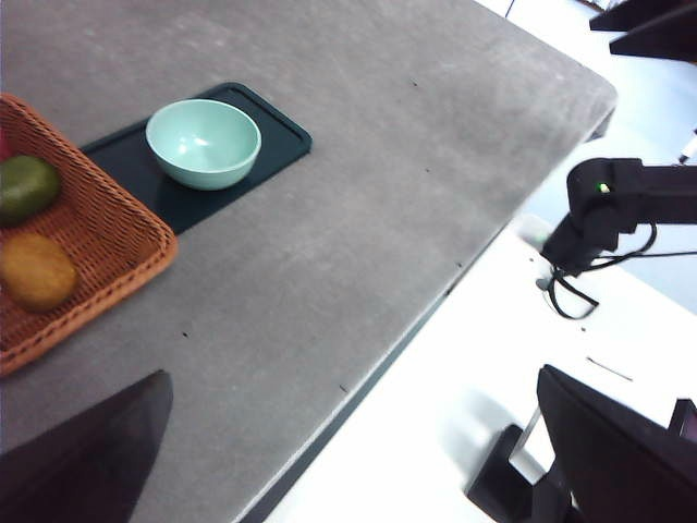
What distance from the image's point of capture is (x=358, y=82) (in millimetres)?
772

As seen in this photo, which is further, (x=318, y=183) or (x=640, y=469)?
(x=318, y=183)

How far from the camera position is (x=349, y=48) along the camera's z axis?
2.695 ft

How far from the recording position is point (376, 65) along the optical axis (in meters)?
0.808

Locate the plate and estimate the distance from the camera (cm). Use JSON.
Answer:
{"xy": [277, 130], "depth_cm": 66.3}

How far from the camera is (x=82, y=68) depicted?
654mm

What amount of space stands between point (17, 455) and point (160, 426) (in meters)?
0.035

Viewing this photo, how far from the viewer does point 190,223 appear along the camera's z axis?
54.3 centimetres

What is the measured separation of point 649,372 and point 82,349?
58.3cm

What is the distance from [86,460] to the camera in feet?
0.293

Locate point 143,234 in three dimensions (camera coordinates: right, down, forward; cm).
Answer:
(-20.1, -2.6, 46.6)

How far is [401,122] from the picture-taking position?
735 mm

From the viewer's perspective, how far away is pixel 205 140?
601 millimetres

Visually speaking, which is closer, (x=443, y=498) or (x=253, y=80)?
(x=443, y=498)

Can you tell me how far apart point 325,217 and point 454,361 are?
0.225 m

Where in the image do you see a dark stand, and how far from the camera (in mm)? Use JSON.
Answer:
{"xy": [611, 207], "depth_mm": 526}

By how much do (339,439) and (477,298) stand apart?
23.1 cm

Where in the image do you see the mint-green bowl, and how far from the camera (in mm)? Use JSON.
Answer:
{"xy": [204, 141], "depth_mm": 601}

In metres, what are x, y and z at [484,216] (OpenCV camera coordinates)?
(0.168, -0.061, 0.654)

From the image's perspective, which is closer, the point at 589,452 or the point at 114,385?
the point at 589,452
